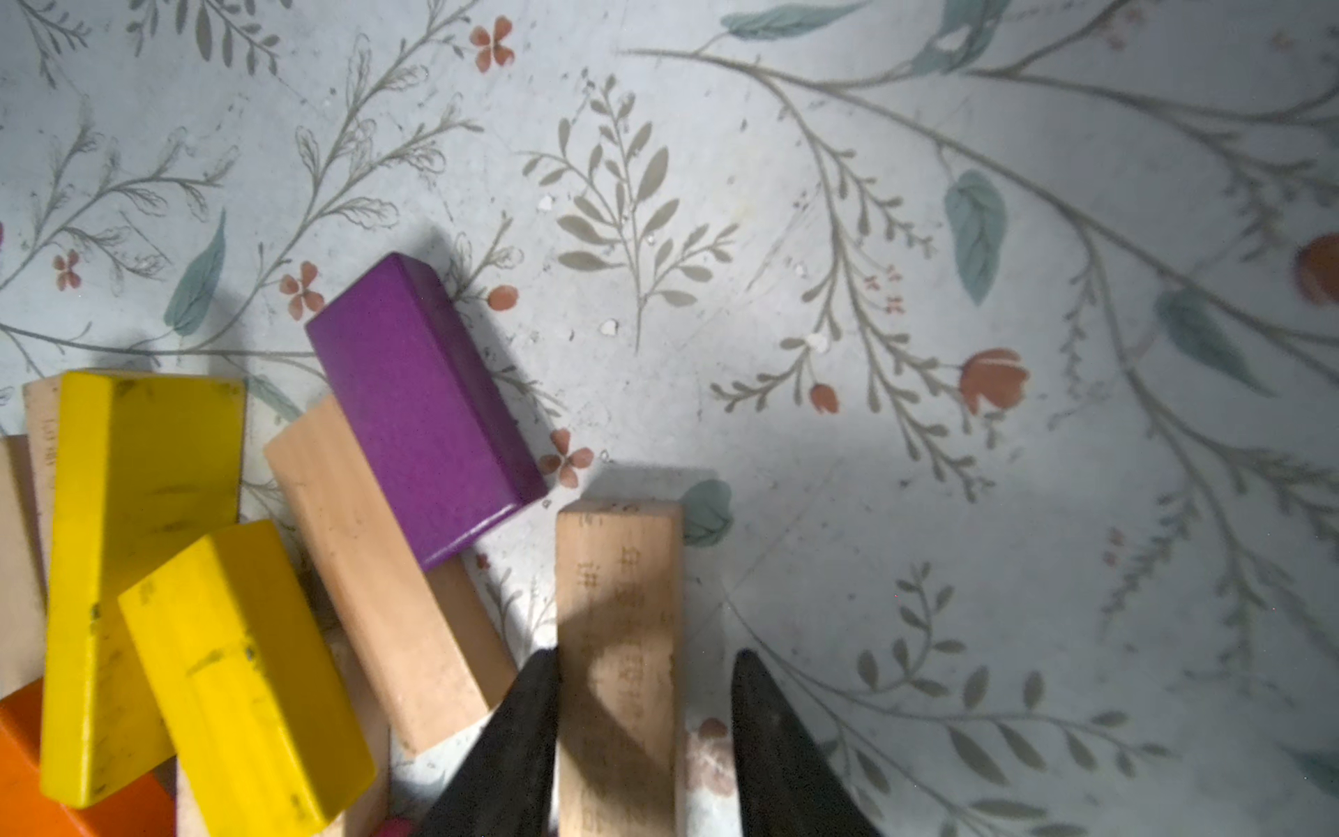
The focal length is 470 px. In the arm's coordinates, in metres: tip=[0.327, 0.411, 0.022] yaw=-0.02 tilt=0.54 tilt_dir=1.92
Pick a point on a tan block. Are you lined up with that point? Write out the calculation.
Tan block: at (621, 564)
Where the gripper would land: (651, 678)
Error right in the image ≈ -0.004 m
Error up in the image ≈ 0.024 m
Image right, in the arm's axes = (cos(yaw), sin(yaw)) = (cos(-0.02), sin(-0.02)) = (1.000, -0.020)
Image up, in the arm's axes = (-sin(yaw), cos(yaw)) = (0.020, 1.000)
Move = error right × image right + error up × image up = -0.004 × (1.000, -0.020) + 0.024 × (0.020, 1.000) = (-0.004, 0.024) m
Target = tip + move = (0.327, 0.411) + (-0.004, 0.024) = (0.323, 0.435) m
Length of the move = √((-0.004)² + 0.024²) = 0.024 m
Lined up (within 0.02 m)? 0.024 ≥ 0.02, so no
